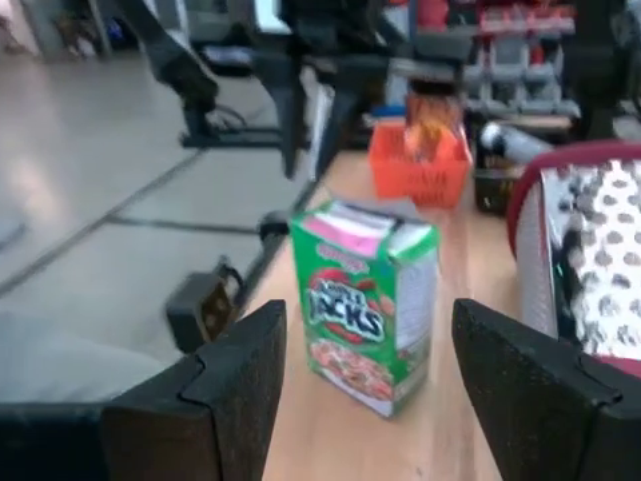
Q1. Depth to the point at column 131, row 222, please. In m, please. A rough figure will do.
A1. 2.46

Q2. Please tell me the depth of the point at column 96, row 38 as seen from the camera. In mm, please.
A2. 5482

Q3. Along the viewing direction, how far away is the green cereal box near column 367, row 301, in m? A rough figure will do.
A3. 0.23

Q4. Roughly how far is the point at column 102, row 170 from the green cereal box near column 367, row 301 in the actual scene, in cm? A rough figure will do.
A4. 346

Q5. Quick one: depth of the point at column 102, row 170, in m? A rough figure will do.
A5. 3.22

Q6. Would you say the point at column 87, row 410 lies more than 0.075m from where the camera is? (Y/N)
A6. N

